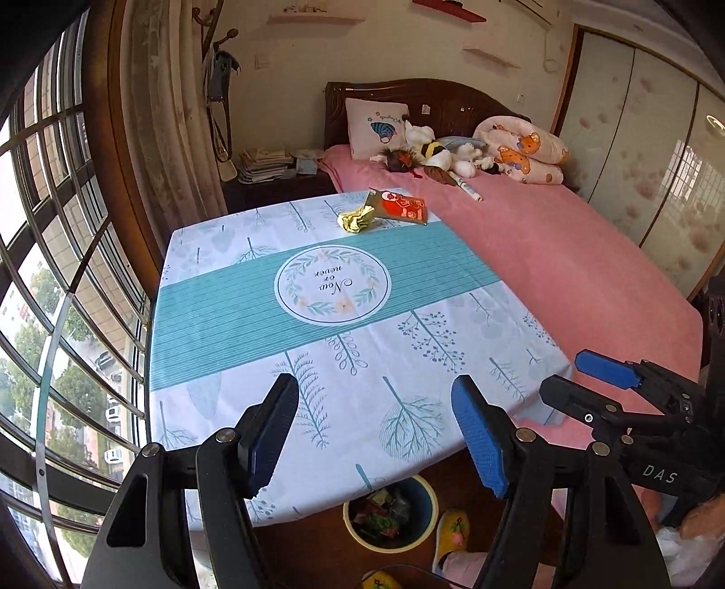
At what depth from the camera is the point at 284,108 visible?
4.034 feet

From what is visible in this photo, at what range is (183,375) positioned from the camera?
34.0 cm

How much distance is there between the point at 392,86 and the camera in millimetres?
1301

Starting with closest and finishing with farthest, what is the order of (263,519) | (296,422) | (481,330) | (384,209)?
(263,519) < (296,422) < (481,330) < (384,209)

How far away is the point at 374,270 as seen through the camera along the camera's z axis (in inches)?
20.75

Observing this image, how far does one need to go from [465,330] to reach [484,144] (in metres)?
1.729

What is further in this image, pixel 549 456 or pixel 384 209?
pixel 384 209

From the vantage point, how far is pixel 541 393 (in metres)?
0.143

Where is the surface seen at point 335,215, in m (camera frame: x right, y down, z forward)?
(-0.094, -0.232, 0.655)

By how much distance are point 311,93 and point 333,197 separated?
1101 mm

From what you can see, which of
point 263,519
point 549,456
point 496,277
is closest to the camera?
point 549,456

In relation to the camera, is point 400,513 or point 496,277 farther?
point 400,513

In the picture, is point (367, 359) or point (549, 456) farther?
point (367, 359)

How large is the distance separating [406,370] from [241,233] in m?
0.482

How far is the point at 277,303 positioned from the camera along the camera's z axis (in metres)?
0.450

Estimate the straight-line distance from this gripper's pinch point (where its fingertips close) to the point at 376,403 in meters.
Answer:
0.239

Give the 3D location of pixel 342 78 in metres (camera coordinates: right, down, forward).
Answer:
(-0.188, -1.373, 1.222)

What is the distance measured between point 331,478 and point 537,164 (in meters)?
2.101

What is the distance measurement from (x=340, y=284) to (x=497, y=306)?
0.296m

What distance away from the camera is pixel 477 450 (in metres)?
0.084

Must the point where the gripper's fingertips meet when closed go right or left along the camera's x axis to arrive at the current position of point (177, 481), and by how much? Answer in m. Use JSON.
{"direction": "left", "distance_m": 0.062}

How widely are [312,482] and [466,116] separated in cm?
220.1

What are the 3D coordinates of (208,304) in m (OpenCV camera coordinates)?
(-0.295, -0.011, 0.434)

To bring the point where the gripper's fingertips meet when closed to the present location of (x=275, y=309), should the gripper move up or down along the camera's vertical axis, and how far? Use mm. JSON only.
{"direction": "up", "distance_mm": 36}

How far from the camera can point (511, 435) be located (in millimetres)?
76

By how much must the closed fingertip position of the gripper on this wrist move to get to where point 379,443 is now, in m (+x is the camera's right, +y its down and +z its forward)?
(0.007, 0.129, 0.186)

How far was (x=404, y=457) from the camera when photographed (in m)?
0.306
